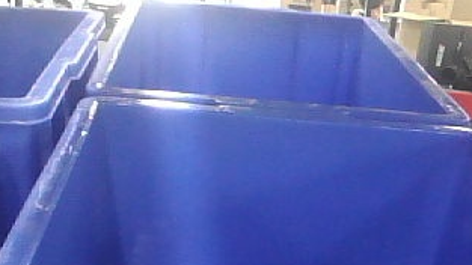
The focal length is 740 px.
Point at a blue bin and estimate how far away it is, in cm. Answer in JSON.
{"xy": [338, 67], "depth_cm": 102.9}
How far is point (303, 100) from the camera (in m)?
1.042
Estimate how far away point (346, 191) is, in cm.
65.7
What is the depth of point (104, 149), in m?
0.623
